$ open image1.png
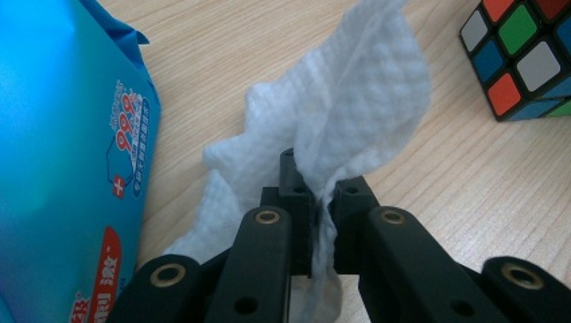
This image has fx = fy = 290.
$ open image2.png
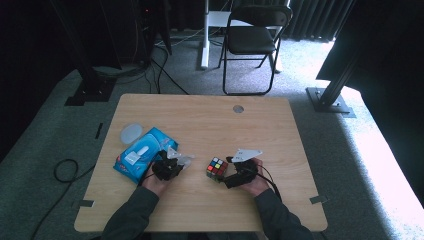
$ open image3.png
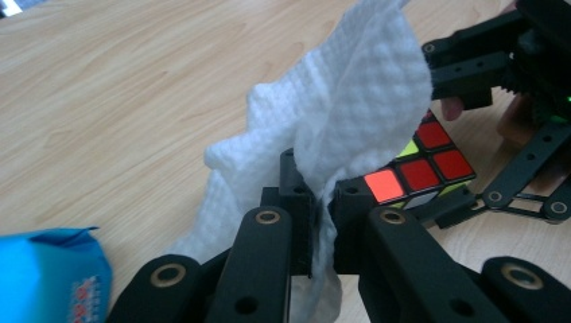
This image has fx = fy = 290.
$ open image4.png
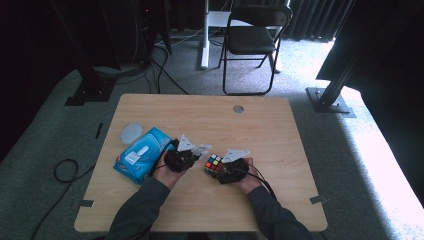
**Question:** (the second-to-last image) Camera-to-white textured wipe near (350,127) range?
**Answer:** About 79 mm.

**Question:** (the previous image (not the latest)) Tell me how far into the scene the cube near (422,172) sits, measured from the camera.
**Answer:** About 140 mm.

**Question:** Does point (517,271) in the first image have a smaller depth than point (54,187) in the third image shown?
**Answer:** Yes.

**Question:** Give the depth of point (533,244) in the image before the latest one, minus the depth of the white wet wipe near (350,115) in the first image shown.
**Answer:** 112 mm.

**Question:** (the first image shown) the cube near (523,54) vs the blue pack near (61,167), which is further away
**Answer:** The cube.

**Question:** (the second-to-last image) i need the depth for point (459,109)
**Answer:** About 174 mm.

